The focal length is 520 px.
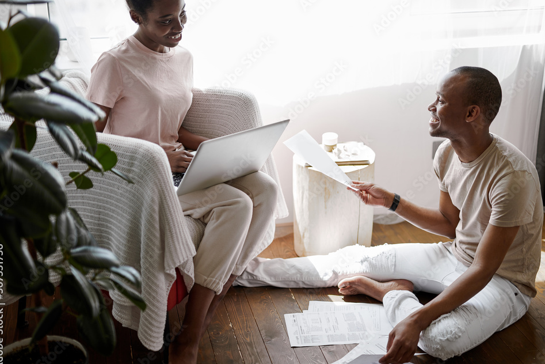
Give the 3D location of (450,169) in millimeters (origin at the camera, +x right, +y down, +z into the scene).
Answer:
(620, -45, 1820)

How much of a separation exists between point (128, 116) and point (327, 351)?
3.24 ft

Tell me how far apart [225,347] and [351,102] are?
4.32ft

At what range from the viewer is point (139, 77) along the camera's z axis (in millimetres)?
1685

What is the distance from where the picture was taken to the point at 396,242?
2.41 m

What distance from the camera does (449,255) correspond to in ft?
6.22

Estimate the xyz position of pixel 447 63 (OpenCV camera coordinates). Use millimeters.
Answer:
(823, -559, 2459)

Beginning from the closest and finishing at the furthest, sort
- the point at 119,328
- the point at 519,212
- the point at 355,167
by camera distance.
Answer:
the point at 519,212, the point at 119,328, the point at 355,167

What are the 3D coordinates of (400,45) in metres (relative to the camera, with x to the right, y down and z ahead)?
(0.59, -0.63, 2.41)

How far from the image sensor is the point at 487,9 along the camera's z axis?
243cm

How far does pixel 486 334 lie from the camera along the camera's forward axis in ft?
5.36

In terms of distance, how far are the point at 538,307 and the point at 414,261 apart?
18.3 inches

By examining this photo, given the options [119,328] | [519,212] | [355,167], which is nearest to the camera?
[519,212]

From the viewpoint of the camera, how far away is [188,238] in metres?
1.44

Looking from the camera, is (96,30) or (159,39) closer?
(159,39)

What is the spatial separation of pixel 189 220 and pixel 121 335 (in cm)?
51

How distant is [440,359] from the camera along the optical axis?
1607 millimetres

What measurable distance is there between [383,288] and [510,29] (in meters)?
1.45

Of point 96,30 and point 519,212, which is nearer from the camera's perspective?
point 519,212

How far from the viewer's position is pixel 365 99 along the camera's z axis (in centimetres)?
249

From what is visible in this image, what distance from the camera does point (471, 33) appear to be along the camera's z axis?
8.04 ft

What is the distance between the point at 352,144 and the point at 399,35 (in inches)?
21.5
